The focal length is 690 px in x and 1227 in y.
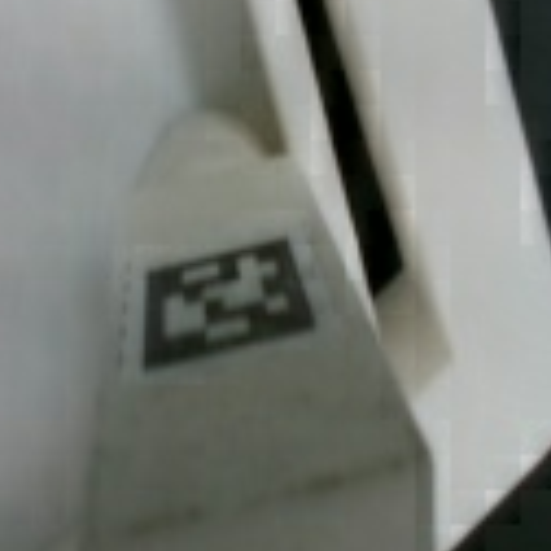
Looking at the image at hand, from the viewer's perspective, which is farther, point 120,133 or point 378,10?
point 120,133

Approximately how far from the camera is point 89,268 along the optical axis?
0.14 metres

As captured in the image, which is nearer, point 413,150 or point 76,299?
point 413,150

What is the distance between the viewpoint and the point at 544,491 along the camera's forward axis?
16.9 centimetres

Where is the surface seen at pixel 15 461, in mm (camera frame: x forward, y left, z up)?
(149, 58, -23)

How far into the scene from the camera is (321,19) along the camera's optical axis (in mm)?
138

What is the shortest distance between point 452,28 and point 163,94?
0.06 m

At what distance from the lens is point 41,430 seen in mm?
149

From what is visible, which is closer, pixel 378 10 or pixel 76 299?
pixel 378 10

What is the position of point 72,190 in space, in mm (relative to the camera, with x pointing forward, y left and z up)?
(140, 42, 10)

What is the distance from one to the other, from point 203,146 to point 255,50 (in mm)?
16

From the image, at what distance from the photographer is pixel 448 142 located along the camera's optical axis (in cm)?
12.1

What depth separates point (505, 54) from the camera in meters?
0.15

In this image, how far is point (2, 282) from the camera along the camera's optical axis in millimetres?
142

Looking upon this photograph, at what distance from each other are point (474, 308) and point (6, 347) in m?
0.10

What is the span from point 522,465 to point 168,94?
0.08 metres

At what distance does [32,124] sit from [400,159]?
0.07m

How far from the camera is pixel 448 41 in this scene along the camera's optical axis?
118 mm

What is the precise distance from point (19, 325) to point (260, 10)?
6.7cm

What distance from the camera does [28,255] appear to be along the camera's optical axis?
141 millimetres

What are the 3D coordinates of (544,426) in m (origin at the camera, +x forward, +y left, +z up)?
(0.133, -0.049, -0.016)
